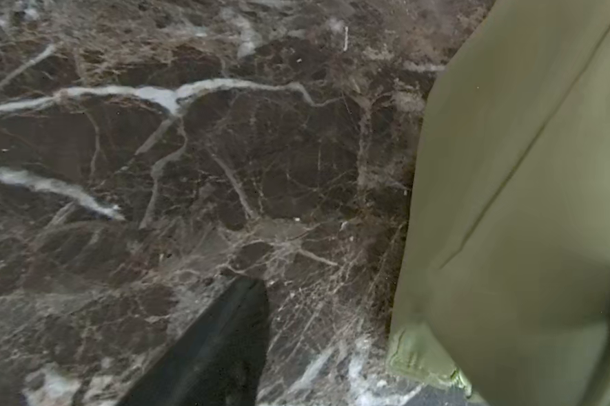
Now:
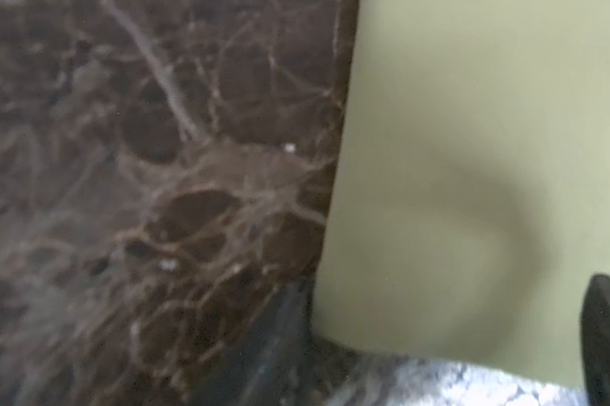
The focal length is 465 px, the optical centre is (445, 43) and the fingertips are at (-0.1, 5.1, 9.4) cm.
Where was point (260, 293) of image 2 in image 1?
[283, 295]
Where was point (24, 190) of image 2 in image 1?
[178, 245]
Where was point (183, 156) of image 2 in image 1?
[246, 226]
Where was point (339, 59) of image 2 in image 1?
[322, 172]
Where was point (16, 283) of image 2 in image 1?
[174, 289]
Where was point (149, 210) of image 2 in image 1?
[231, 253]
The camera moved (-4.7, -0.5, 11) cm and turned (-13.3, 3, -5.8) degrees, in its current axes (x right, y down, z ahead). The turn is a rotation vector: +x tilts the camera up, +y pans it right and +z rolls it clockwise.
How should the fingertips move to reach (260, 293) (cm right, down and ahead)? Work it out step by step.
In image 1: (283, 295)
Lens distortion: small, but non-square pixels can throw off triangulation
Depth ≈ 9.7 cm
Right of the camera ≈ -3.9 cm
Down from the camera ≈ 4.9 cm
From the fingertips = (right, down, depth) − fingertips = (-3.9, 4.9, 9.7) − (-0.1, 5.1, 9.4) = (-3.8, -0.2, 0.3) cm
If I closed now, would that point be between the fingertips? maybe
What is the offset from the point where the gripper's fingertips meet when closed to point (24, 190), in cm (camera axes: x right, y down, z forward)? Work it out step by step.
In image 1: (178, 245)
Lens distortion: small
With the camera's turn undone = (178, 245) rotated by (13.3, -3, 5.8) degrees = (150, 103)
Disparity in x = 150 − 24 = 126 px
Pixels from centre = 150 − 445 = -295 px
Depth = (focal length × move right − pixels from centre × move ahead) / disparity = (465 × (-4.7) − (-295) × 11) / 126 = (-2185.5 − (-3245)) / 126 = 1059.5 / 126 = 8.4 cm
Right of the camera = (x − centre x) × depth / focal length = (24 − 445) × 8.4 / 465 = -7.6 cm
Down from the camera = (y − centre y) × depth / focal length = (190 − 43) × 8.4 / 465 = 2.7 cm
From the fingertips = (right, down, depth) − fingertips = (-7.6, 2.7, 8.4) − (-0.1, 5.1, 9.4) = (-7.5, -2.4, -1.0) cm
If I closed now, would that point be between the fingertips? no
